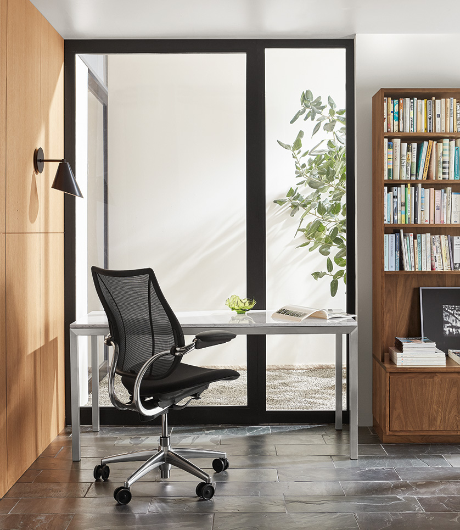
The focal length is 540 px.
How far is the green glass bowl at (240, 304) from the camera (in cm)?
351.0
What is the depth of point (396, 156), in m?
3.52
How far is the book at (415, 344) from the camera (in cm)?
343.6
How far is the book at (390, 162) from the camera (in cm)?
351.8
